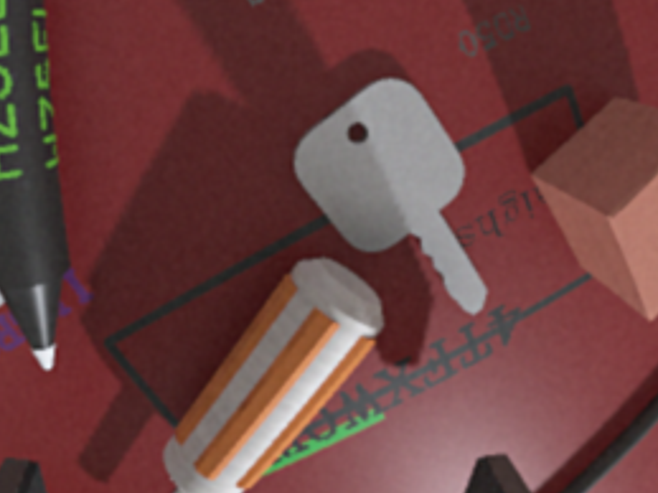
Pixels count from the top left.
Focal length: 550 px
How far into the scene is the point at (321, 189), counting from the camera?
approximately 10.0 centimeters
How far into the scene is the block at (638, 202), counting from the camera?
approximately 8.5 centimeters
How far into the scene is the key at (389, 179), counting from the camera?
approximately 10.2 centimeters
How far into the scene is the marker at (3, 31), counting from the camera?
approximately 6.8 centimeters
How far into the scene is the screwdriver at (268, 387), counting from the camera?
approximately 9.4 centimeters
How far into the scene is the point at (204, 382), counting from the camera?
approximately 11.4 centimeters
